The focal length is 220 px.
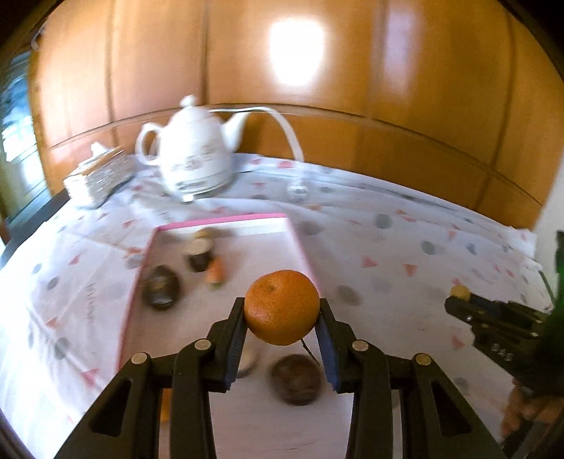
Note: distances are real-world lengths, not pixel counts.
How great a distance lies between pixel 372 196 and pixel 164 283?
16.04 inches

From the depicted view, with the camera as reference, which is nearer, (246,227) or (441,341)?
(441,341)

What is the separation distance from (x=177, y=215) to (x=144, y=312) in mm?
179

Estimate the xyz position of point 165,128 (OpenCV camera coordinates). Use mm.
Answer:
(-214, -217, 319)

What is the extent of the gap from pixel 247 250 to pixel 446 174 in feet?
1.650

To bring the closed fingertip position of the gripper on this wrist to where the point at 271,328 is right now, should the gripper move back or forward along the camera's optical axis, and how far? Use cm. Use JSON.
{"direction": "back", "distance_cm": 3.5}

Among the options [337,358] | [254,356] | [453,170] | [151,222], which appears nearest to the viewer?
[337,358]

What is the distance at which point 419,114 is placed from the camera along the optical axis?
1.100 feet

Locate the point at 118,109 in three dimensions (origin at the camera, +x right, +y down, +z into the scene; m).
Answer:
(-0.508, -0.426, 0.432)

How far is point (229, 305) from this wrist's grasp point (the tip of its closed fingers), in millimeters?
101

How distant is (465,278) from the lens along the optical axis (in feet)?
0.878

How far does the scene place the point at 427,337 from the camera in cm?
19.2

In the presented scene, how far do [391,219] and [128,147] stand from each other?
0.761 meters

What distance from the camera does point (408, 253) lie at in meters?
0.303

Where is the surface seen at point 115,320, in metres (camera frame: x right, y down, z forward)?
(-0.187, 0.085, 0.183)

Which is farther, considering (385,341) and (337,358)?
(385,341)

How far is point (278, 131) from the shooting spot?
0.439 m

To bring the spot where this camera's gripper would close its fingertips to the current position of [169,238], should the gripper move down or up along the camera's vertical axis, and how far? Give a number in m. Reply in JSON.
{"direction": "up", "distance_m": 0.045}

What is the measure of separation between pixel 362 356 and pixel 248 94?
0.507 meters

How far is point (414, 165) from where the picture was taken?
0.414 meters

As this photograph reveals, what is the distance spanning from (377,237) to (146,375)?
1.113 feet

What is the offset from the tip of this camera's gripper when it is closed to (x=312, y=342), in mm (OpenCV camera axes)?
(30, 56, 56)

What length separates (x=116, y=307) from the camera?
0.641ft

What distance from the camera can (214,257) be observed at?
0.256 meters

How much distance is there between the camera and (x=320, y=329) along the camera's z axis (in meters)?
0.099

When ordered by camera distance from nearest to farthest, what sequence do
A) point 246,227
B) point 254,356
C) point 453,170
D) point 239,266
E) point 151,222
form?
point 254,356 < point 239,266 < point 246,227 < point 151,222 < point 453,170

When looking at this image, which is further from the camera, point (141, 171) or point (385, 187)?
point (141, 171)
